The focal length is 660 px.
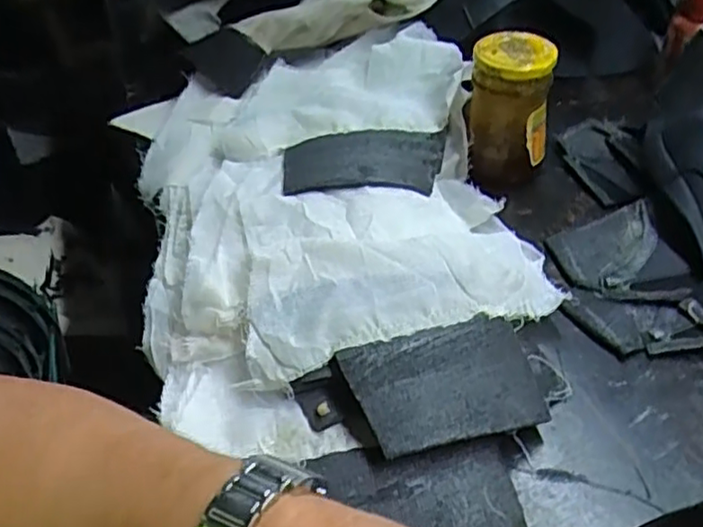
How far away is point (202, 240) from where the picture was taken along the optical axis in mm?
441

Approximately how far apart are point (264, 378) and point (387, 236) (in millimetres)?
113

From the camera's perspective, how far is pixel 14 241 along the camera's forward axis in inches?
33.47

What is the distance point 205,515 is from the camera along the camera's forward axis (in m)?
0.187

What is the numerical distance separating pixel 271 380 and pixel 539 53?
0.930 feet

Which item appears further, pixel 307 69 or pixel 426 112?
pixel 307 69

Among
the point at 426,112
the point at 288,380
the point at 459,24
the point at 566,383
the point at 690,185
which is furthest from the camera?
the point at 459,24

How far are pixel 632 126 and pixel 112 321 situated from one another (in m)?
0.598

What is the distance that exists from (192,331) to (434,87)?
269 millimetres

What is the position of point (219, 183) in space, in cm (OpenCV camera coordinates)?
(-9.6, -5.8, 48.0)

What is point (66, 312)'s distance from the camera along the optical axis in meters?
0.772

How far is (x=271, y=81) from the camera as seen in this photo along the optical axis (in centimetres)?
58.6

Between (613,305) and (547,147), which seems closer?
(613,305)

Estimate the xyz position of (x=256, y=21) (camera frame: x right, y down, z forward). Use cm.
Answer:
(-8.8, -22.5, 60.9)

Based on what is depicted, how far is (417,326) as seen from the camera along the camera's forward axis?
1.157 feet

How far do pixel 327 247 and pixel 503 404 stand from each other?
0.442ft

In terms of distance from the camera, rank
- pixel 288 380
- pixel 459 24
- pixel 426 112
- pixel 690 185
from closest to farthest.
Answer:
pixel 288 380, pixel 690 185, pixel 426 112, pixel 459 24

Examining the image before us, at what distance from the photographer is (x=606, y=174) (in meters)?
0.513

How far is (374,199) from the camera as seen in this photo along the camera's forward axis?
0.430m

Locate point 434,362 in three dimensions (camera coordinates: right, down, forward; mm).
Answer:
(43, 51, 340)

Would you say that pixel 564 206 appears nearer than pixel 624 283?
No

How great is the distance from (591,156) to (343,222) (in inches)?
9.22

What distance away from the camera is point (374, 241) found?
395 mm
